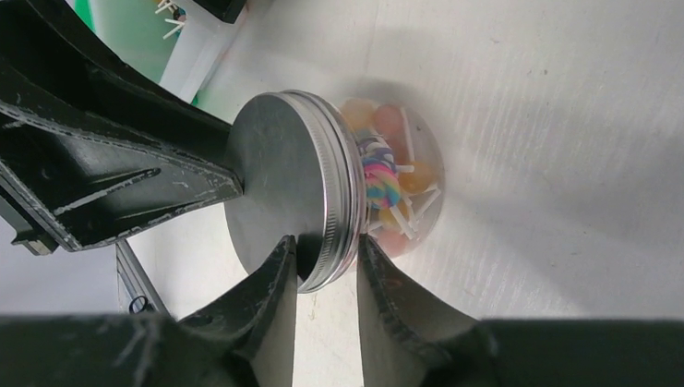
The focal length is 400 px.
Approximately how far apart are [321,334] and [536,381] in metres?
0.241

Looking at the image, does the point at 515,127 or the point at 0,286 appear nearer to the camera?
the point at 515,127

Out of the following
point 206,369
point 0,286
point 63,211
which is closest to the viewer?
point 206,369

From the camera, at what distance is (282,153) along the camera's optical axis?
160 millimetres

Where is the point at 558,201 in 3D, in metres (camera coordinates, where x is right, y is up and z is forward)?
(0.076, -0.003, 0.141)

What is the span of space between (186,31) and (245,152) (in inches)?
5.71

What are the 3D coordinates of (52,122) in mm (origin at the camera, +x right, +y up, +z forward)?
(-112, 28, 151)

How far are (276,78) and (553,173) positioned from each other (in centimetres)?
18.9

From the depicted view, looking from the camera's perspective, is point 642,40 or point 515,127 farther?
point 515,127

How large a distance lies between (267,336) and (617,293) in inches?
4.68

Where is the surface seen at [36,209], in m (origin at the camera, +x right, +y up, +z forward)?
(-0.133, -0.007, 0.170)

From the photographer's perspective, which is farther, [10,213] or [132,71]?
[132,71]

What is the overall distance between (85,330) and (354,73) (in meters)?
0.198

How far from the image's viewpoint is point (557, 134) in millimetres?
140

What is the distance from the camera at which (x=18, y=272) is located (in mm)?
673

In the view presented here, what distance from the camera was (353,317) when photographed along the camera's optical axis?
0.232 metres

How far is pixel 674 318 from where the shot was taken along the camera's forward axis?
11.9 cm

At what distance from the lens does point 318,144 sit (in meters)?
0.144

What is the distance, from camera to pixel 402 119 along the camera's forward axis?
0.187m

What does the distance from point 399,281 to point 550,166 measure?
0.080 metres

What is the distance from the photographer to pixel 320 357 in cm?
26.1

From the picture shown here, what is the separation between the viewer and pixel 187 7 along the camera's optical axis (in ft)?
0.827

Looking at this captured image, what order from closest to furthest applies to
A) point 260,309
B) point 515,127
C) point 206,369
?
point 206,369, point 260,309, point 515,127
